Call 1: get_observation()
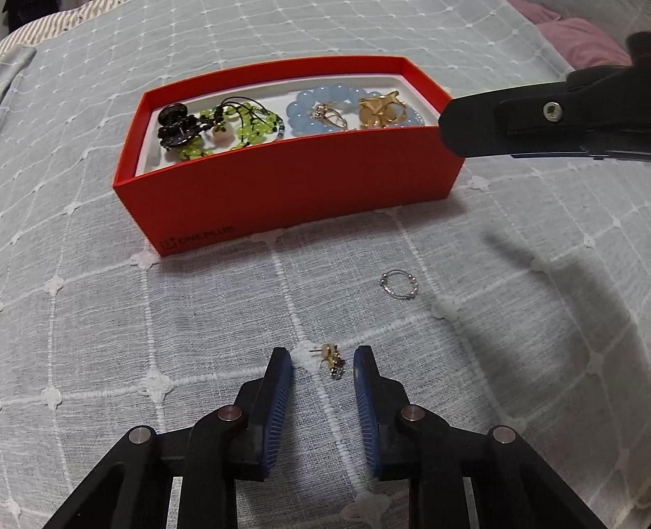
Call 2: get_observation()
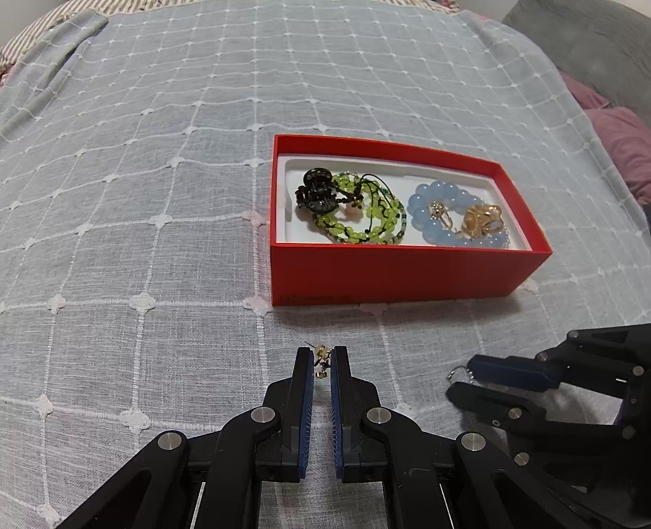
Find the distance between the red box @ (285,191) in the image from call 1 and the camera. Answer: 13.6 cm
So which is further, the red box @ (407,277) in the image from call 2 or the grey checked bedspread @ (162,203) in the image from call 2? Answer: the grey checked bedspread
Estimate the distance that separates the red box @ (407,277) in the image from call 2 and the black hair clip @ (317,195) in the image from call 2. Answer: 6.6 cm
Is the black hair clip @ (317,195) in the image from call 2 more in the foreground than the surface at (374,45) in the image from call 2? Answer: yes
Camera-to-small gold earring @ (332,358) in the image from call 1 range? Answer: 12.2 cm
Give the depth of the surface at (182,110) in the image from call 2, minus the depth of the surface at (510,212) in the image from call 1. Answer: 13.0 cm
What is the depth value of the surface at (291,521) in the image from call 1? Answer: 8.6 cm
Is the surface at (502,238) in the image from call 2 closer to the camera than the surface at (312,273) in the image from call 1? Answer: no
